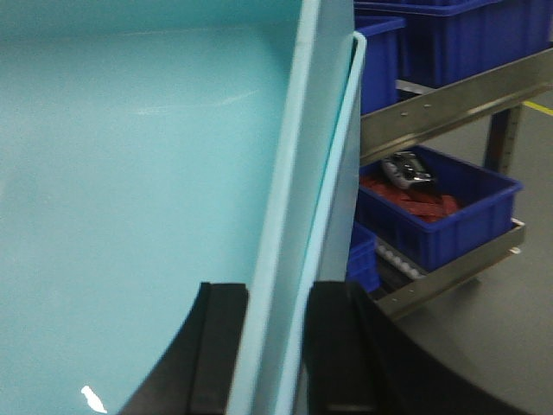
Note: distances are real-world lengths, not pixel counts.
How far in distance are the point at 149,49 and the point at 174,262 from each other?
120mm

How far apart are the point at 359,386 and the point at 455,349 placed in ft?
4.485

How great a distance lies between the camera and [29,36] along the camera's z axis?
252 mm

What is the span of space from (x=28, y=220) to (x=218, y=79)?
131 mm

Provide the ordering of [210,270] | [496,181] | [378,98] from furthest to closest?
[496,181]
[378,98]
[210,270]

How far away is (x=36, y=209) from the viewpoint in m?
0.240

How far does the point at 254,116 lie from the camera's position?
0.233m

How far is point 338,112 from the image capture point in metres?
0.200

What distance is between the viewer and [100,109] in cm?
24.3

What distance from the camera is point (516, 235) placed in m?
1.336

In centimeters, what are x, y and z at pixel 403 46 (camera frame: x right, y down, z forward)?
(26.5, -30.7, 89.7)

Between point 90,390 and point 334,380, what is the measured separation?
0.171 metres

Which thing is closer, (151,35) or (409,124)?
(151,35)

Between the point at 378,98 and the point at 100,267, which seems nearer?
the point at 100,267

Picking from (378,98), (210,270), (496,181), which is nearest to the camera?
(210,270)

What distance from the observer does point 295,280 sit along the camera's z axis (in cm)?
12.6

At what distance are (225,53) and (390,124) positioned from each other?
0.634 m

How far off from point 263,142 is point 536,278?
1.562 metres

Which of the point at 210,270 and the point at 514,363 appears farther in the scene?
the point at 514,363

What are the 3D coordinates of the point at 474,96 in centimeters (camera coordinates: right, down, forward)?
(40.1, -19.6, 87.0)

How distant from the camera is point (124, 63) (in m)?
0.243

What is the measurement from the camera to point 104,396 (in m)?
0.205

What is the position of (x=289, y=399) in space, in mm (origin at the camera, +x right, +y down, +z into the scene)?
(3, 54, 112)
